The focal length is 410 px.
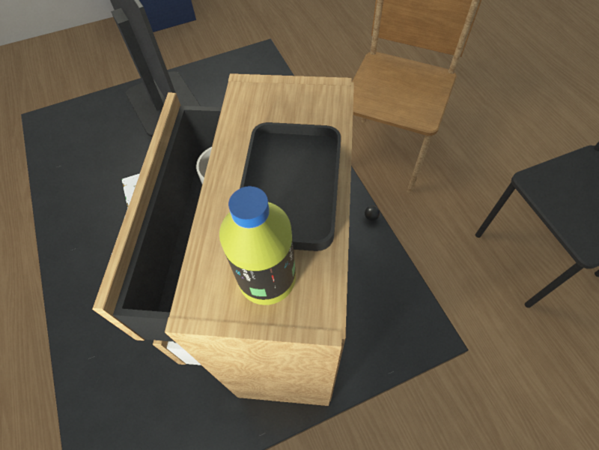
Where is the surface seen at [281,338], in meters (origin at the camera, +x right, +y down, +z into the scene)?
(-0.017, 0.111, 0.405)

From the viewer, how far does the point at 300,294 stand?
1.403 feet

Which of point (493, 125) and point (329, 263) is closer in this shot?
point (329, 263)

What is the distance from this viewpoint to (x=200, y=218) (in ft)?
1.568

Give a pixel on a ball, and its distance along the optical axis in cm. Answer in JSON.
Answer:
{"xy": [372, 213], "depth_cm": 96.1}

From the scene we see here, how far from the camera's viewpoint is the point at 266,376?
573 mm

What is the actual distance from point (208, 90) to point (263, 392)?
88.6cm

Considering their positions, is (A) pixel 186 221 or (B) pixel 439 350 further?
(B) pixel 439 350

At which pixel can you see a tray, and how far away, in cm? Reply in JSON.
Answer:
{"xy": [298, 177], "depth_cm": 49.9}

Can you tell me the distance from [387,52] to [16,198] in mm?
2361

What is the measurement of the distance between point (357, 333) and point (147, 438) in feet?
1.460

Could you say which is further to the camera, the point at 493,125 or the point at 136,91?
the point at 493,125

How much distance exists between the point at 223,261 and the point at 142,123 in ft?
2.816

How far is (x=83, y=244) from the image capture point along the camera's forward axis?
98.2 cm

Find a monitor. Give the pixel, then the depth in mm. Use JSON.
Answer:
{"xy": [137, 94], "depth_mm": 1220}

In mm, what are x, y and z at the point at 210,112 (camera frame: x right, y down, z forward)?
(-133, -169, 624)

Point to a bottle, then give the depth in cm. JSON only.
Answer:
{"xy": [258, 247], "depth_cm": 33.1}

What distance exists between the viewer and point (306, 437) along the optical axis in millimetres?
1598

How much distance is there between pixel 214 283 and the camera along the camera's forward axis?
0.437 metres

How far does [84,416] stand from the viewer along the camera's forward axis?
0.793 meters

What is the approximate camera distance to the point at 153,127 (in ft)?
3.779
